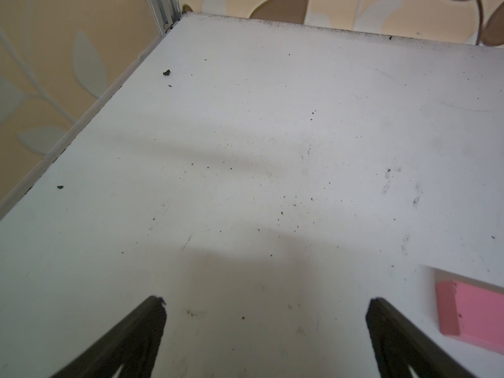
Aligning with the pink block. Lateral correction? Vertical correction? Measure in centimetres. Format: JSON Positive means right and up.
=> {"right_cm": 13.2, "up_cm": -2.9}
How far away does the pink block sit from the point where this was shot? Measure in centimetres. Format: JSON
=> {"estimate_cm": 11.8}
